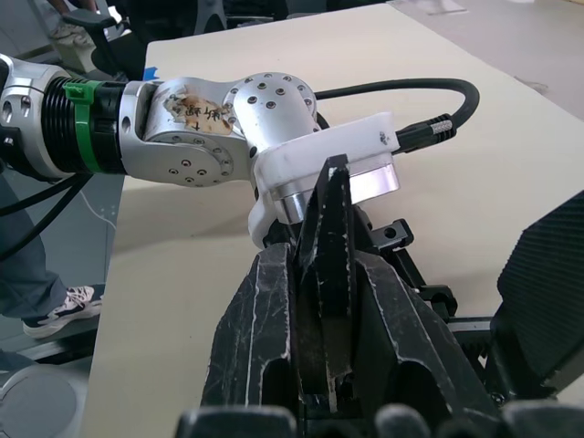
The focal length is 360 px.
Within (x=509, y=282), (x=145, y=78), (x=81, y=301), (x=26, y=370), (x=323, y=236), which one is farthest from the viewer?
(x=81, y=301)

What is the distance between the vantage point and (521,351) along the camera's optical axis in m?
0.09

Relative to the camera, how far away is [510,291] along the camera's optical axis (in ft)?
0.30

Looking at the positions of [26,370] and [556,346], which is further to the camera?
[26,370]

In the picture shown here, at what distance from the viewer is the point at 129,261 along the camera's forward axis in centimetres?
24.4

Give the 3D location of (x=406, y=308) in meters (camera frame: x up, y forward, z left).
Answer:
(-0.017, 0.066, -0.020)

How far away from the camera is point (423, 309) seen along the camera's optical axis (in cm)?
6.7

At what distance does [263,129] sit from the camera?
0.635 feet

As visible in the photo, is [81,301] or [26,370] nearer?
[26,370]

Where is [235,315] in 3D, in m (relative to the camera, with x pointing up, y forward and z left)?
(-0.018, 0.066, 0.011)

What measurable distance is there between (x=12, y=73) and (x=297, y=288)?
0.22 metres

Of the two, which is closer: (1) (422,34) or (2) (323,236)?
(2) (323,236)

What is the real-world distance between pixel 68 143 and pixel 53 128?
11 mm

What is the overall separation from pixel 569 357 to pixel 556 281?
0.052 ft

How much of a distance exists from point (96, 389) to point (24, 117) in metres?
0.15

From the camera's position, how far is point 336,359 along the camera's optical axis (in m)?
0.08

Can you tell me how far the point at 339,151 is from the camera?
0.12 meters

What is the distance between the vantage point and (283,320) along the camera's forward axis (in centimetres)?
6.1

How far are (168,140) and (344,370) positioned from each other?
0.554ft

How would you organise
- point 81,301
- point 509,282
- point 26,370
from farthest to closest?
point 81,301 > point 26,370 > point 509,282

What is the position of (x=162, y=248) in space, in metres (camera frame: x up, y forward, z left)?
(-0.023, 0.250, 0.093)

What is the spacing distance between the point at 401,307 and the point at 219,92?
0.18m

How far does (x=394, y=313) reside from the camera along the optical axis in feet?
0.21
